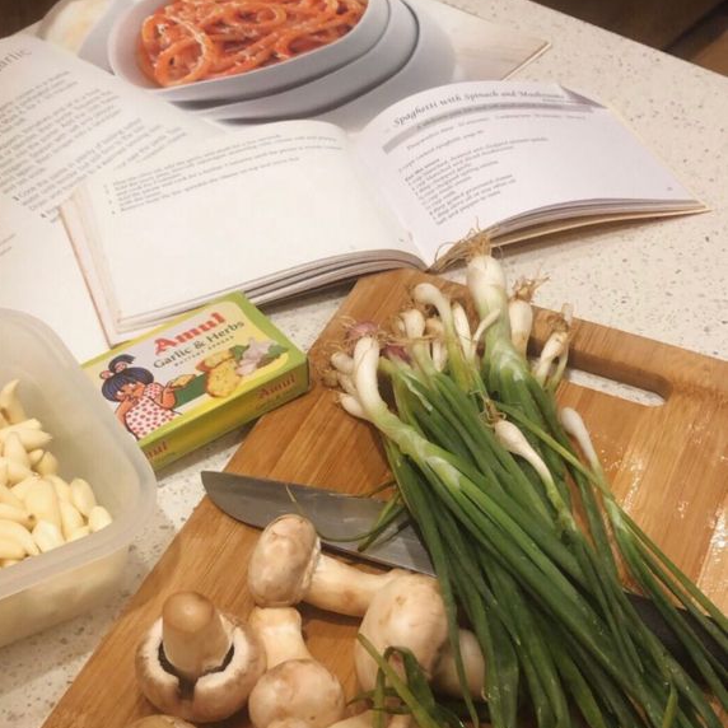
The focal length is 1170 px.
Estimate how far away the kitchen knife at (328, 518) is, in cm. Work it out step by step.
Edges: (200, 477), (423, 548)
Actual size across the line of sight ≈ 16.3 cm
Size in the image = √((423 − 200)² + (548 − 477)²) = 234 px
Distance from the camera = focal length × actual size / size in the image = 1170 × 16.3 / 234 = 81.5 cm
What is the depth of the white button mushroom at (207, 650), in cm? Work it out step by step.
Edges: (145, 633), (248, 700)
Actual size across the line of sight ≈ 7.3 cm
Size in the image = √((248 − 145)² + (700 − 633)²) = 123 px
Distance from the camera = focal length × actual size / size in the image = 1170 × 7.3 / 123 = 69.4 cm
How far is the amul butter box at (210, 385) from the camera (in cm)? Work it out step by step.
Edges: (120, 422), (283, 333)
Actual size across the line of sight ≈ 14.0 cm
Size in the image = √((283 − 120)² + (422 − 333)²) = 186 px
Distance from the camera = focal length × actual size / size in the image = 1170 × 14.0 / 186 = 88.1 cm
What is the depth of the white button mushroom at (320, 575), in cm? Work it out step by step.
Edges: (255, 544), (364, 614)
Actual size across the line of sight ≈ 8.3 cm
Size in the image = √((364 − 255)² + (614 − 544)²) = 130 px
Distance from the camera = focal length × actual size / size in the image = 1170 × 8.3 / 130 = 74.7 cm
